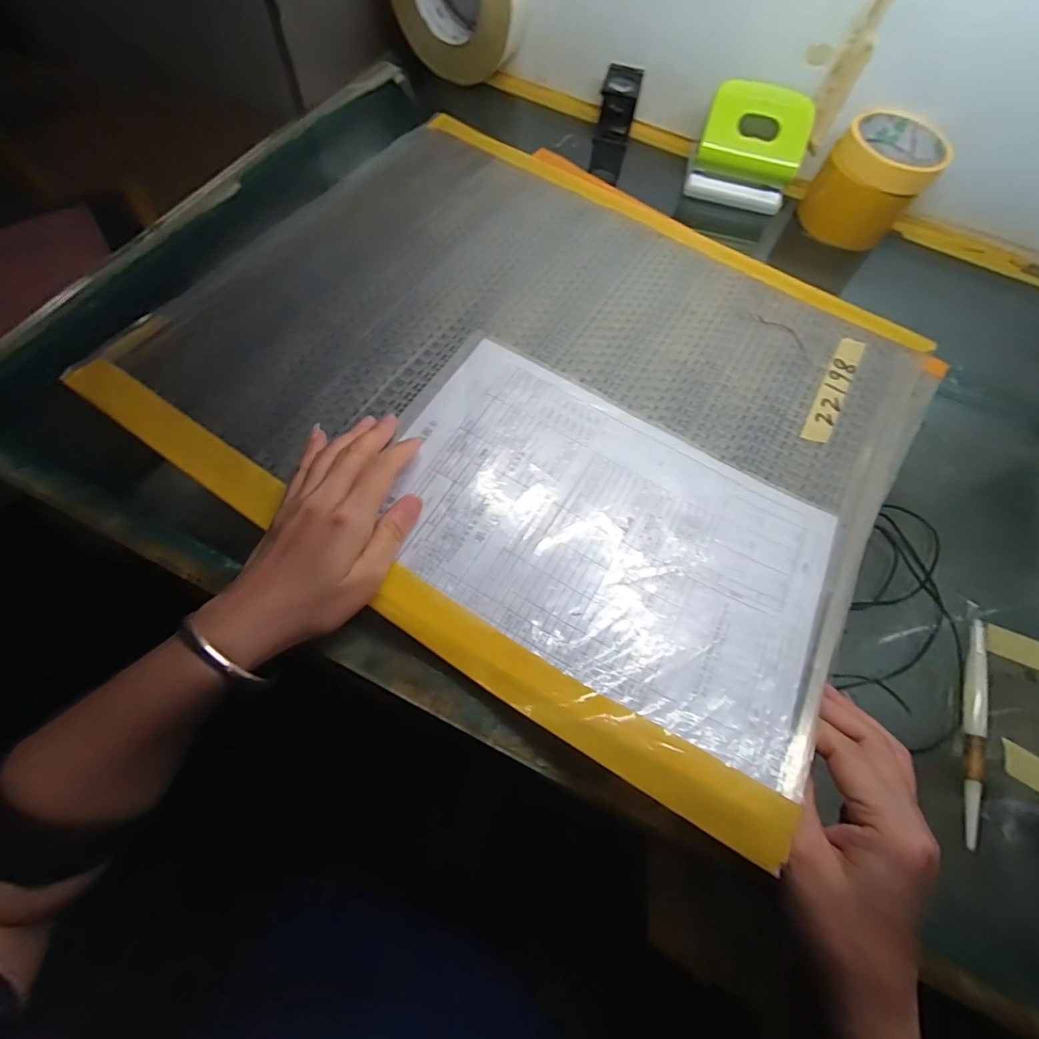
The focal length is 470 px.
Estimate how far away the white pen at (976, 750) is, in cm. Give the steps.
Opposite edges: (976, 619), (974, 850)
Actual size across the line of sight ≈ 13.9 cm
Size in the image = √((976 - 974)² + (850 - 619)²) = 231 px
Distance from the camera = focal length × actual size / size in the image = 470 × 13.9 / 231 = 28.3 cm
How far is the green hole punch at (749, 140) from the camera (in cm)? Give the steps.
Opposite edges: (768, 83), (732, 208)
Actual size across the line of sight ≈ 12.8 cm
Size in the image = √((768 - 732)² + (208 - 83)²) = 130 px
Distance from the camera = focal length × actual size / size in the image = 470 × 12.8 / 130 = 46.3 cm
